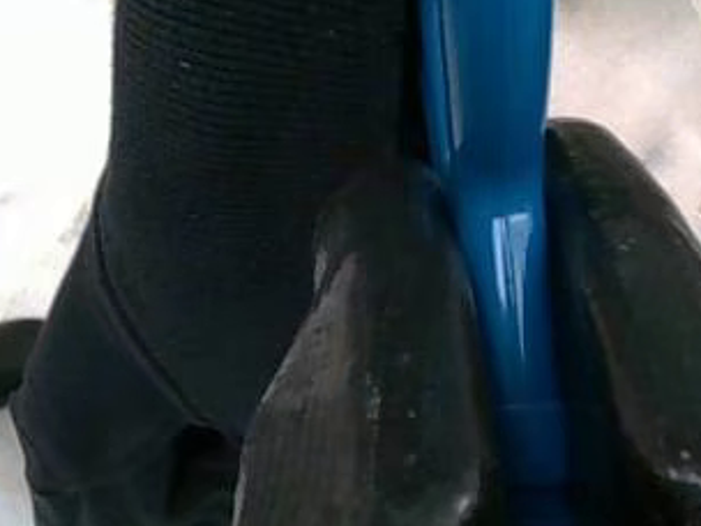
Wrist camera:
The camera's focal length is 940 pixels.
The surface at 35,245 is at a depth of 86.4 cm.
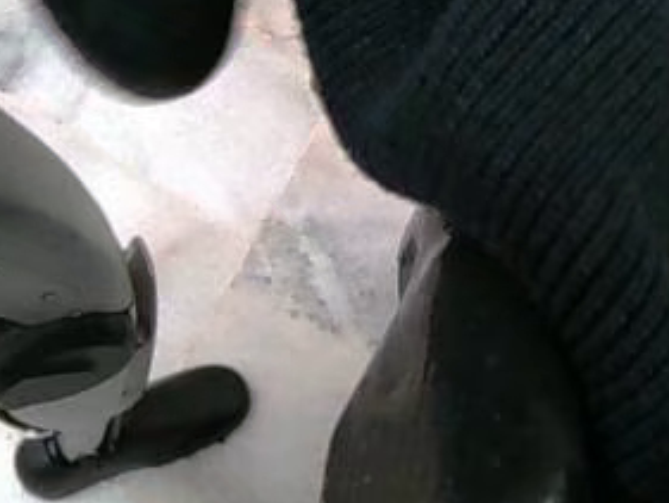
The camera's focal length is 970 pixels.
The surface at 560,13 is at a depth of 5.9 cm.
